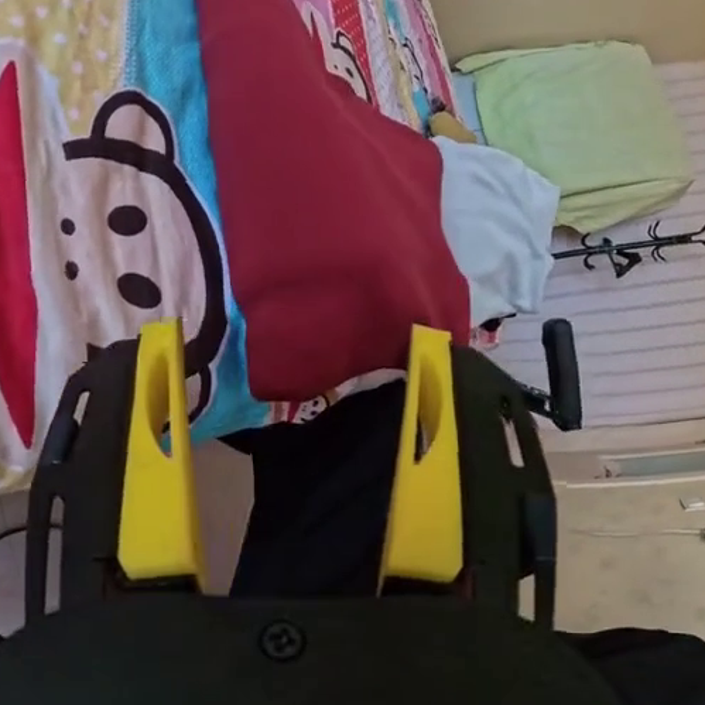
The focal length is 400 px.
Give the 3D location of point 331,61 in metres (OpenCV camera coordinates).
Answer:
(-0.015, -0.330, 0.381)

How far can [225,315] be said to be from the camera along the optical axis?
0.664ft

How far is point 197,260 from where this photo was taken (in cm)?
18.8

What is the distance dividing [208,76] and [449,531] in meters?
0.265

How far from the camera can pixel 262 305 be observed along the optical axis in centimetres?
20.7

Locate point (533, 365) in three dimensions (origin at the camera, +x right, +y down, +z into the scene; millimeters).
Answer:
(1031, 79, 2166)

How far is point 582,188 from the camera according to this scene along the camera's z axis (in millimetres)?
1604

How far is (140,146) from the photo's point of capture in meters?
0.163

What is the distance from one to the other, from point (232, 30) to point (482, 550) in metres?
0.292

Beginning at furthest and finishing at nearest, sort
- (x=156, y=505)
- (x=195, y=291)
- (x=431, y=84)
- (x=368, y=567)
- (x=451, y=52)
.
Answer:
(x=451, y=52), (x=431, y=84), (x=368, y=567), (x=195, y=291), (x=156, y=505)

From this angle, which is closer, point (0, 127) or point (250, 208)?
point (0, 127)

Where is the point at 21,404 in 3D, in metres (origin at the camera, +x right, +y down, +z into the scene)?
(-0.122, 0.021, 0.115)

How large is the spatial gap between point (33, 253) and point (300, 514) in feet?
1.117

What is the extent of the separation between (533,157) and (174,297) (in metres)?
1.960

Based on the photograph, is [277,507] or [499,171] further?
[499,171]

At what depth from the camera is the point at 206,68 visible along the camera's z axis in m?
0.200

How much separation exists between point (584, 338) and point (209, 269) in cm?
226.5

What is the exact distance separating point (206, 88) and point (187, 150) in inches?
2.08

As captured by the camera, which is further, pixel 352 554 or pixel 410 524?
pixel 352 554

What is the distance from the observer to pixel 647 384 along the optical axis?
187.3 centimetres

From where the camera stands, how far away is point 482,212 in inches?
23.43

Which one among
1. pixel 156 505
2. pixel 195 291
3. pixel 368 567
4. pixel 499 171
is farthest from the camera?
pixel 499 171

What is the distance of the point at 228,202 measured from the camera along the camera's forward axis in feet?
0.667
